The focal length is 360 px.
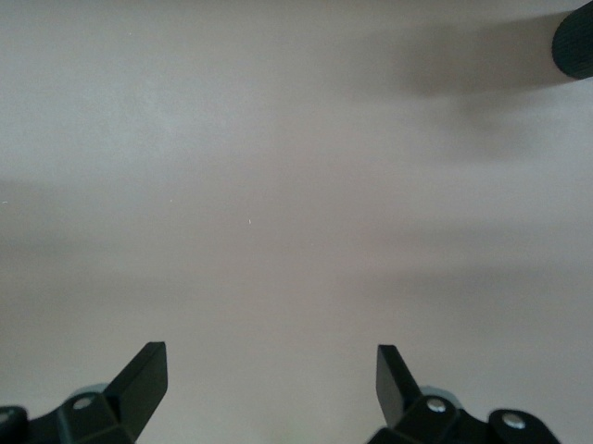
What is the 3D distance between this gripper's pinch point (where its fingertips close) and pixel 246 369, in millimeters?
509

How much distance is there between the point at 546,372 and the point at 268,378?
0.477m

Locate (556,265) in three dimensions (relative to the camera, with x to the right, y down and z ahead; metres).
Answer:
(0.415, 0.067, 0.572)

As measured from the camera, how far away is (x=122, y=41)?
535 mm

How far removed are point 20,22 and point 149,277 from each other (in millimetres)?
432

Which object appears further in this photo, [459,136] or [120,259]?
[120,259]

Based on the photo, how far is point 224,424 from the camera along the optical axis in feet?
2.125

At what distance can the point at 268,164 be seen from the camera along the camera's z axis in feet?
1.838

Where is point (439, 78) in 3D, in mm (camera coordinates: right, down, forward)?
(209, -216, 528)

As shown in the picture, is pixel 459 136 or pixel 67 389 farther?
pixel 67 389

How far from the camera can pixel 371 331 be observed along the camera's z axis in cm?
60.4

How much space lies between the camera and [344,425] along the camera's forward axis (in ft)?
2.097

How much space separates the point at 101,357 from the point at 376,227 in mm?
533

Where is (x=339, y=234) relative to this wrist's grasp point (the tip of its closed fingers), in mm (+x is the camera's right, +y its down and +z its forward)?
(76, -42, 412)

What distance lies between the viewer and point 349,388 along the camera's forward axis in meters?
0.625

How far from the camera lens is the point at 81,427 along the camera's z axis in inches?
3.78

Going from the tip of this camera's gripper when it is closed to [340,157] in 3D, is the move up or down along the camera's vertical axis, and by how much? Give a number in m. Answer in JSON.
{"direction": "up", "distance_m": 0.161}

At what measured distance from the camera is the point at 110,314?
24.28 inches

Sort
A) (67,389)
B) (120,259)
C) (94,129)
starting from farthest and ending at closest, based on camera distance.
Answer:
(67,389)
(120,259)
(94,129)

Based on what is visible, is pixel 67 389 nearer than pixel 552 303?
No

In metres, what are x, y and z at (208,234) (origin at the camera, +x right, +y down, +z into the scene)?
(-0.148, 0.018, 0.585)

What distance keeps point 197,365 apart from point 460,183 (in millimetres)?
537

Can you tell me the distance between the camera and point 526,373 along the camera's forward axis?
1.991 feet

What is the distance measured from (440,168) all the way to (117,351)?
628mm

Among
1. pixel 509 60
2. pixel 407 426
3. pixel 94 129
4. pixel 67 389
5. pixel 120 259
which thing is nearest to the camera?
pixel 407 426

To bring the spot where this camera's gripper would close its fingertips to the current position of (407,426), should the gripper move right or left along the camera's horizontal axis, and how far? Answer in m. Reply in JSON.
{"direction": "right", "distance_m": 0.040}

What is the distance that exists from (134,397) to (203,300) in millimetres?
501
